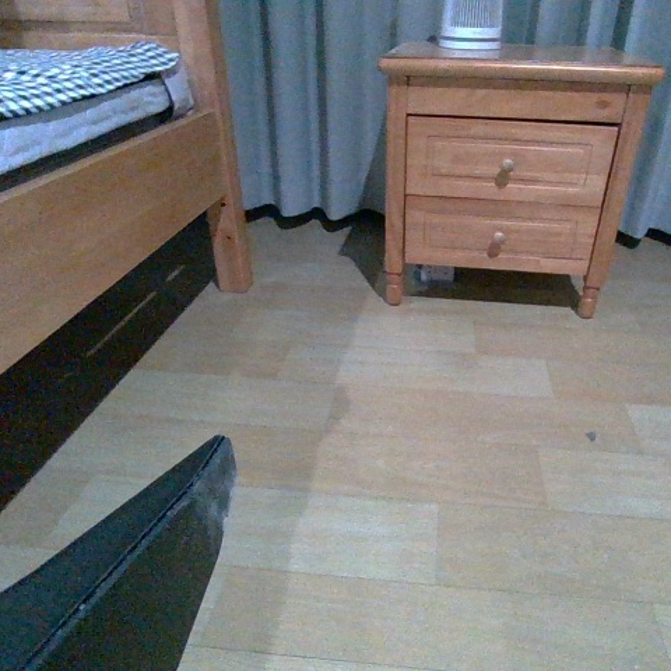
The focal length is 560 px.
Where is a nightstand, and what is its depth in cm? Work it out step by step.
Location: (512, 140)
Edge pixels: (387, 172), (628, 184)
Apparent span = sqrt((628 - 387)**2 + (184 - 172)**2) = 241 px
Real span ~ 44.1 cm
Depth = focal length * real span / apparent span = 560 * 44.1 / 241 = 102.5 cm
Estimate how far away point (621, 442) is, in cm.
86.0
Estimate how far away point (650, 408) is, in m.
0.932
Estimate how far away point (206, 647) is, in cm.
56.9
